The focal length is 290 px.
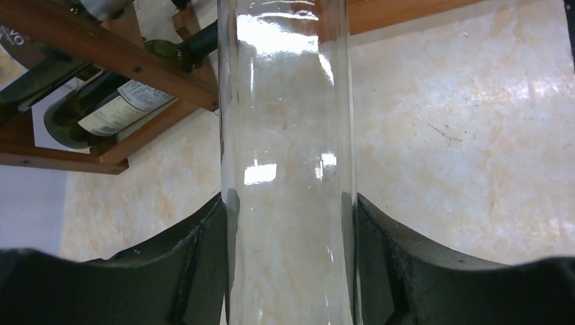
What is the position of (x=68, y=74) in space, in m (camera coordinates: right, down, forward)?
(-0.235, -0.093, 0.304)

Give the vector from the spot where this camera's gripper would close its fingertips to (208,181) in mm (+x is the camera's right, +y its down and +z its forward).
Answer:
(-108, 5, 229)

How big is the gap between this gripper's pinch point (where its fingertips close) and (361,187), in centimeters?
15.9

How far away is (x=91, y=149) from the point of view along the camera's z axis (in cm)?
42.7

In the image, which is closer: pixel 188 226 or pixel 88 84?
pixel 188 226

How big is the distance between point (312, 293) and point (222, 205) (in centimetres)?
5.6

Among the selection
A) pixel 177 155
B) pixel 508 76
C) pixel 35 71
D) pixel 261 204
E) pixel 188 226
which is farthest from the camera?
pixel 177 155

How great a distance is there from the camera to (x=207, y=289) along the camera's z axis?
0.092m

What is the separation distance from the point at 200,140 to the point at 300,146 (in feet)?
0.951

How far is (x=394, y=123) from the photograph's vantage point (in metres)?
0.286

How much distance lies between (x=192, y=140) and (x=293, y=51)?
0.298 m

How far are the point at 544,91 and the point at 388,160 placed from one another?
0.135 metres

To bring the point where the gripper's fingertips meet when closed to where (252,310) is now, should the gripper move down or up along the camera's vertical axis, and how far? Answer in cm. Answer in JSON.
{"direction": "down", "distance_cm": 4.7}

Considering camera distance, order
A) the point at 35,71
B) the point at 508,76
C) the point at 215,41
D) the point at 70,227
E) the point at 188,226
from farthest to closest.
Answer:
1. the point at 70,227
2. the point at 215,41
3. the point at 35,71
4. the point at 508,76
5. the point at 188,226

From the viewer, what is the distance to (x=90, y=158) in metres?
0.401

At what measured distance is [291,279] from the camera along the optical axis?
130 mm

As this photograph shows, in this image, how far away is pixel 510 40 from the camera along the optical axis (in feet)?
0.827

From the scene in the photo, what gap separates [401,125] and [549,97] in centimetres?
11.6

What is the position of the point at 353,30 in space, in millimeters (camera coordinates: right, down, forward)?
(65, -140, 309)

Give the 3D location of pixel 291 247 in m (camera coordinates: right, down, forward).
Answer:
(-0.001, 0.038, 0.130)

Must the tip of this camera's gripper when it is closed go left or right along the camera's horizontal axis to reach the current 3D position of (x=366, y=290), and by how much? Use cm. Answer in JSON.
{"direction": "right", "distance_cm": 2.7}

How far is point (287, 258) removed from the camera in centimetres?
13.0

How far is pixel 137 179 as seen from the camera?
43.8 cm

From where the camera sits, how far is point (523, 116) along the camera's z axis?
0.241m

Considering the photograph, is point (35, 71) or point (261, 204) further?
point (35, 71)

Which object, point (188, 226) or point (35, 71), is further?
point (35, 71)

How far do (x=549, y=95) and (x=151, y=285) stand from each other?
0.307m
